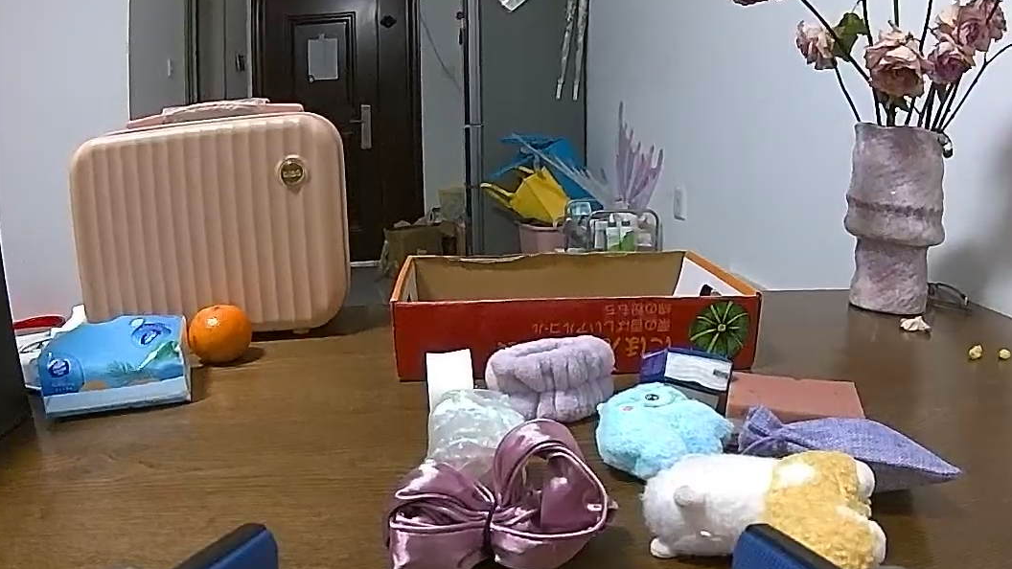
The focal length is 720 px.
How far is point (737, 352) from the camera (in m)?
0.62
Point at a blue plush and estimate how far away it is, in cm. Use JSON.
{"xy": [647, 424], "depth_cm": 43.7}
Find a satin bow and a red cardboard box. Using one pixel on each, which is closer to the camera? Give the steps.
Satin bow: pixel (450, 519), depth ~ 34.1 cm
Red cardboard box: pixel (642, 304), depth ~ 60.3 cm
Compare the depths: 34.1 < 60.3
Closer to the camera: satin bow
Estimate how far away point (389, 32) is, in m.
4.56
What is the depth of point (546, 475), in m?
0.33
